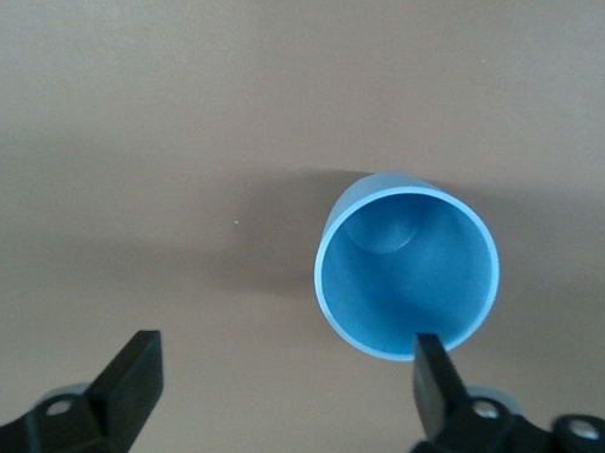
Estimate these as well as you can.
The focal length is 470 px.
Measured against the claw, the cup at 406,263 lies right.
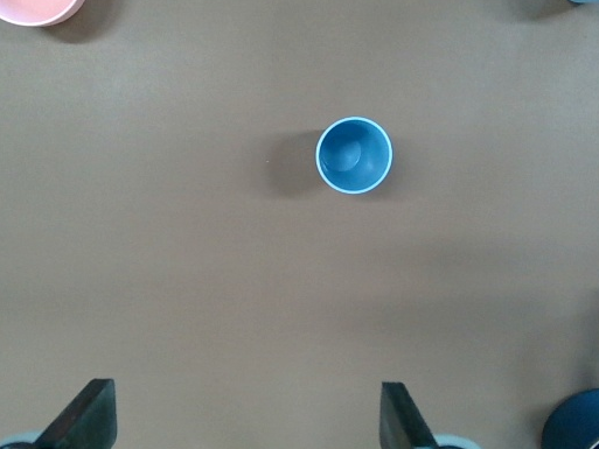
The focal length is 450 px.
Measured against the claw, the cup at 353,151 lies right.
